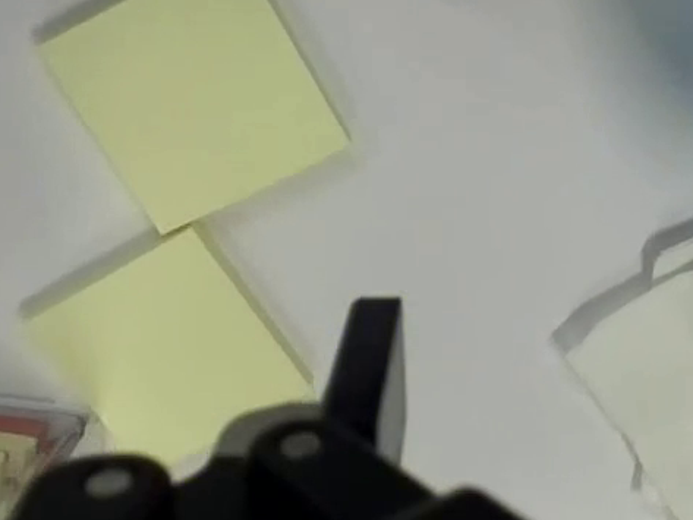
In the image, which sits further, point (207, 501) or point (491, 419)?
point (491, 419)

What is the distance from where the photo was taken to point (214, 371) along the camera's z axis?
0.413 m

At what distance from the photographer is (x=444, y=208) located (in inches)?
15.14

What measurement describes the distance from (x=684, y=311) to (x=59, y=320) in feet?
0.746

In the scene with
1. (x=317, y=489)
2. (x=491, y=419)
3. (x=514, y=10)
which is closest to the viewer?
(x=317, y=489)

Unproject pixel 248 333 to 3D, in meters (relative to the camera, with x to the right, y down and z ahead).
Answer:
(-0.035, 0.026, 0.405)

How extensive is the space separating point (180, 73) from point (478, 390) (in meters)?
0.163

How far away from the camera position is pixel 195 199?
38.2 centimetres

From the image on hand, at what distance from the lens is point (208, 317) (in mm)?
404

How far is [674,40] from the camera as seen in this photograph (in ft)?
1.138

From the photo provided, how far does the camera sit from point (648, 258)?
0.385m

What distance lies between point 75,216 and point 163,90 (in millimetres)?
66

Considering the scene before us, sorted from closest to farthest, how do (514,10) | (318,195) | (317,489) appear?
(317,489) < (514,10) < (318,195)

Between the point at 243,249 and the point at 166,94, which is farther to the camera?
the point at 243,249

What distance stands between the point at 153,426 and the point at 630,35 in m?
0.230

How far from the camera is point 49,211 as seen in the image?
1.325 feet

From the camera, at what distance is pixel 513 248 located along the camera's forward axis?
38.9 centimetres

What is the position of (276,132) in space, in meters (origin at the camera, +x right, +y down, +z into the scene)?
(-0.023, -0.043, 0.368)

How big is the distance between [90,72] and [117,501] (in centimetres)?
27.8

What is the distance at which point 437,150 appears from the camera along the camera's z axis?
0.375m

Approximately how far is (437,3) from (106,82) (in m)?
0.113

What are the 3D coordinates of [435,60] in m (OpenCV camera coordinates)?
(0.030, -0.068, 0.361)
